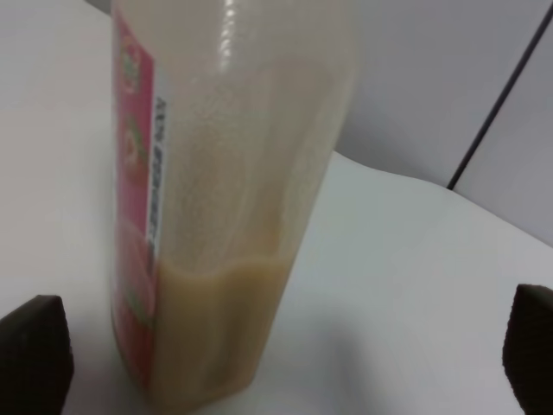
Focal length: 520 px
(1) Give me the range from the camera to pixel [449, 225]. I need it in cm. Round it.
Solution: roughly 27 centimeters
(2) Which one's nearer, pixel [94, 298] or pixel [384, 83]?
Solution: pixel [94, 298]
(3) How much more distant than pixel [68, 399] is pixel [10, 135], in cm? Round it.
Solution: roughly 8 centimeters
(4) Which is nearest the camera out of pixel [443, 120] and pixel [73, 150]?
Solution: pixel [73, 150]
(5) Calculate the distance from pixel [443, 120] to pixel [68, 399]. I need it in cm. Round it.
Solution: roughly 25 centimeters
